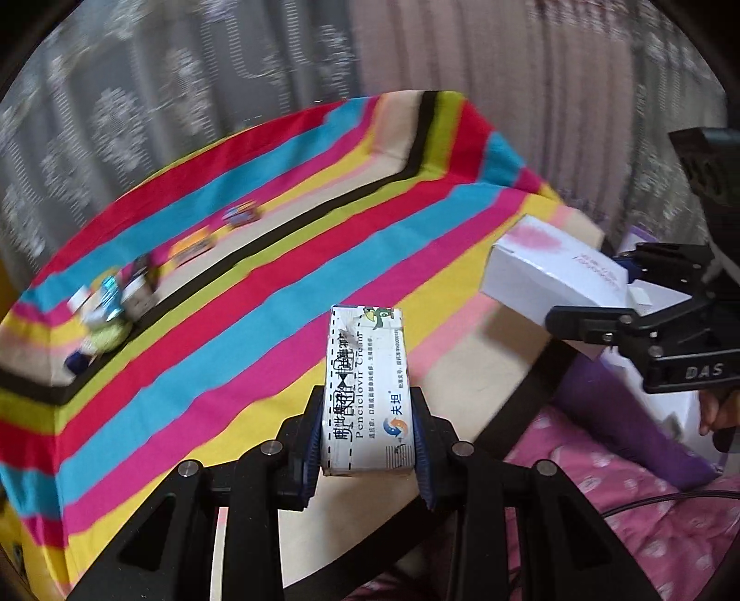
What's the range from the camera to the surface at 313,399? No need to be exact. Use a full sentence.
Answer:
From where the picture was taken, the surface at 313,399 is about 10 centimeters away.
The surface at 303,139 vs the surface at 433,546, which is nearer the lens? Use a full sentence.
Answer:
The surface at 303,139 and the surface at 433,546 differ in depth, and the closer of them is the surface at 433,546.
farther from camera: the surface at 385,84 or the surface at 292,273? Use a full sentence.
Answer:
Given the surface at 385,84 and the surface at 292,273, the farther one from the lens is the surface at 385,84.
